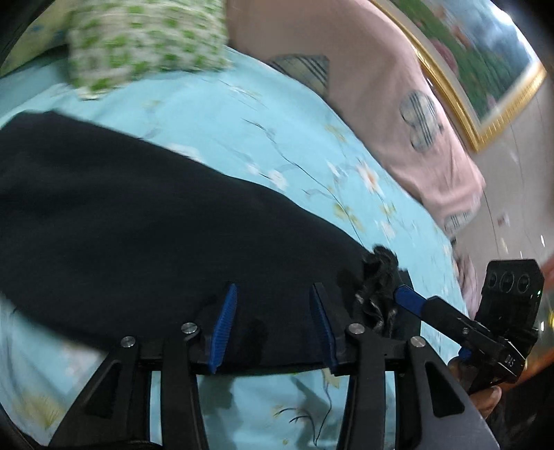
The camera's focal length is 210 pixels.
Question: Estimate how far from the lens the pink blanket located at (398,104) is.
[A] 21.0 cm [B] 4.7 cm [C] 9.9 cm [D] 44.4 cm
Answer: D

Question: If I'm looking through this camera, how far away is the point at (339,74)?
[A] 41.7 cm [B] 87.8 cm
Answer: A

Question: How far is the light blue floral bed sheet located at (277,138) from me, looking through this camera?
[A] 32.3 cm [B] 51.8 cm
Answer: A

Question: what is distance between the light blue floral bed sheet located at (277,138) and the pink blanket located at (398,104)
[A] 42.6 cm [B] 19.7 cm
Answer: A

